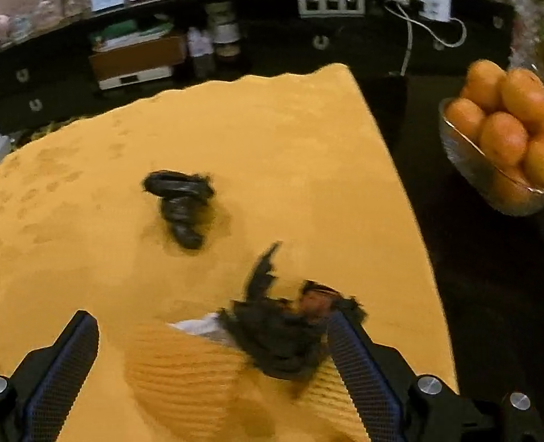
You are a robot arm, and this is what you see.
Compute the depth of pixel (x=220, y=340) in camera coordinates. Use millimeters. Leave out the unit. 203
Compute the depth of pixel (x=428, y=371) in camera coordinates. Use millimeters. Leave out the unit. 207
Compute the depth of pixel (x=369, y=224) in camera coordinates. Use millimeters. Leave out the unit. 303
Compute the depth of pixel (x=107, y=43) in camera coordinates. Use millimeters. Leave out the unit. 1082
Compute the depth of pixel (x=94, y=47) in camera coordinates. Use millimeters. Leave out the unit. 1077
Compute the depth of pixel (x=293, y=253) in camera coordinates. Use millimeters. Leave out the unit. 289
